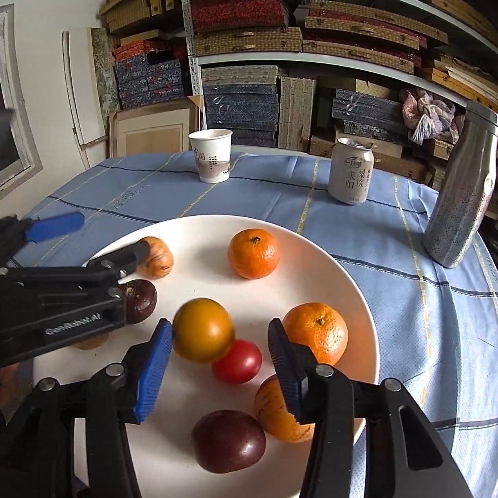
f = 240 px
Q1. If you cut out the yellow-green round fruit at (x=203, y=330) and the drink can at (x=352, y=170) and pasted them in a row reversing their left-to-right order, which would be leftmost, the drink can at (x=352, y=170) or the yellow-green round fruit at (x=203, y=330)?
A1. the drink can

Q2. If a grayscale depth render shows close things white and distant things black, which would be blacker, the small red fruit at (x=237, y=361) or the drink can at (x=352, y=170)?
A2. the drink can

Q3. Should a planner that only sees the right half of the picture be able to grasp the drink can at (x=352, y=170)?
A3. yes

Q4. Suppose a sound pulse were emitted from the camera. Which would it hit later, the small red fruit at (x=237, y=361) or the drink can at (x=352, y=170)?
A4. the drink can

